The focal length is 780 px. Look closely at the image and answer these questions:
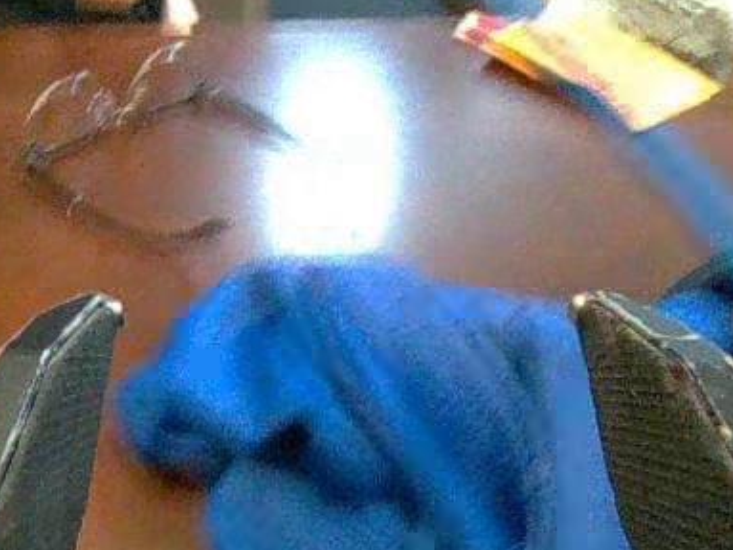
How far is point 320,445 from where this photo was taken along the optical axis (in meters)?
0.258

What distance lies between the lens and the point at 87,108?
487 millimetres

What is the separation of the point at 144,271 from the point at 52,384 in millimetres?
306

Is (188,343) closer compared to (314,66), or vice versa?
(188,343)

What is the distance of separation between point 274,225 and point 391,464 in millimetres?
194

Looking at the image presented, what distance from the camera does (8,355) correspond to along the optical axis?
8.3 cm

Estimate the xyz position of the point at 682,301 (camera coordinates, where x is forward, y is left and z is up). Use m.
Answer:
(0.252, -0.095, -0.008)

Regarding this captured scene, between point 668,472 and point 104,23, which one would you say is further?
point 104,23

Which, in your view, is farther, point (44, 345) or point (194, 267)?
point (194, 267)

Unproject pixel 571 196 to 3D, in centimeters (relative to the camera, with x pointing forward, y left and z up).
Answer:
(47.5, -11.8, 4.6)

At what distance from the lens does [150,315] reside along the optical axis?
356 millimetres

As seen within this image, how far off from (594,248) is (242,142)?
0.213 m

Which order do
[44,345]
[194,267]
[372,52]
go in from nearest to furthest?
[44,345] < [194,267] < [372,52]

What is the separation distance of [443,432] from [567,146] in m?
0.315

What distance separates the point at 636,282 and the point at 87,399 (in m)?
0.370

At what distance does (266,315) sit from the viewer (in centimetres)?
31.2

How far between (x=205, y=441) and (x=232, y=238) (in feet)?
0.501

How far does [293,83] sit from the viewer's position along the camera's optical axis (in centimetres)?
54.3

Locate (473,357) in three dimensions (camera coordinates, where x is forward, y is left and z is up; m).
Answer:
(0.267, -0.034, -0.027)

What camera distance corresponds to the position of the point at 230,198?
433mm

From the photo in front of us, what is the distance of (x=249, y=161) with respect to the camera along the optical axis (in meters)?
0.462

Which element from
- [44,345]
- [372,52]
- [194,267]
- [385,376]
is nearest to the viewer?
[44,345]

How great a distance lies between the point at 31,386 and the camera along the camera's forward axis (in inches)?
3.08
